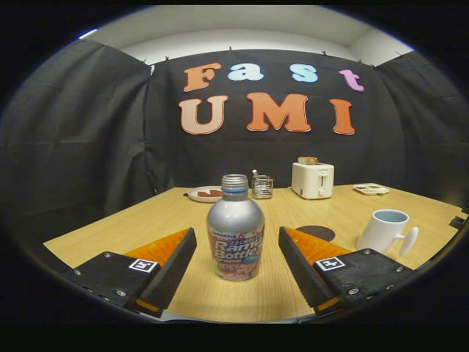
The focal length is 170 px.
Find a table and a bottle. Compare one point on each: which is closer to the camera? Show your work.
Table: at (186, 211), depth: about 58.2 cm
Bottle: at (235, 227), depth: about 17.8 cm
Depths: 17.8 < 58.2
Closer to the camera: bottle
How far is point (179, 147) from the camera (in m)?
1.135
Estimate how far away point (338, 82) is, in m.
0.844
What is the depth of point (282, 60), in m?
0.910
